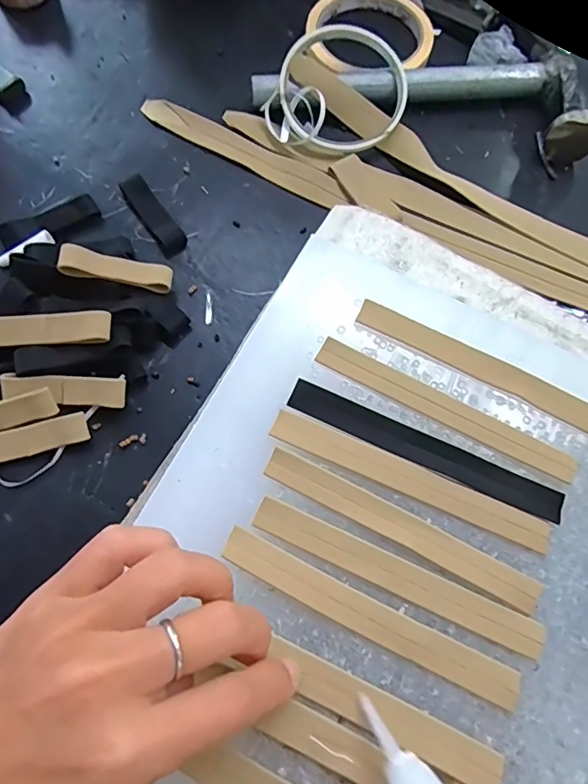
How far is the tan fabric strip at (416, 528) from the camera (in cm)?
22.3
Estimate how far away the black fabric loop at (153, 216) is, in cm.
32.2
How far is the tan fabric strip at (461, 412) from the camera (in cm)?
24.3
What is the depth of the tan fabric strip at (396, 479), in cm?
23.0
